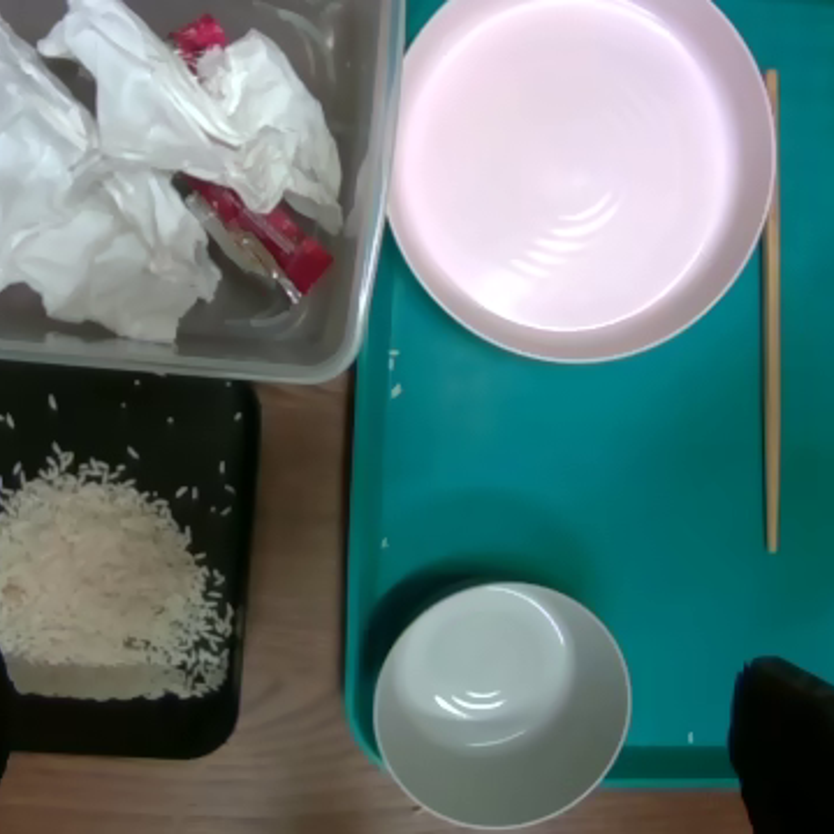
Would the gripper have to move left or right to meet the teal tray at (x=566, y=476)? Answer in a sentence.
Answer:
Measured against the claw, the teal tray lies right.
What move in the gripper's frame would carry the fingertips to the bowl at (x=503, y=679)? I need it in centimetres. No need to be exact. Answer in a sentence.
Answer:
The fingertips will meet the bowl at (x=503, y=679) after a gripper-frame move of 7 cm to the right, 22 cm down and 22 cm forward.
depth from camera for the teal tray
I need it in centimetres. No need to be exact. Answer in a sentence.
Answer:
The depth of the teal tray is 39 cm.
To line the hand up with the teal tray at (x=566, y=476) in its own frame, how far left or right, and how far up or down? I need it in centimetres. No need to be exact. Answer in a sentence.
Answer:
The sideways and vertical offset from the gripper's axis to the teal tray at (x=566, y=476) is 10 cm to the right and 12 cm down.
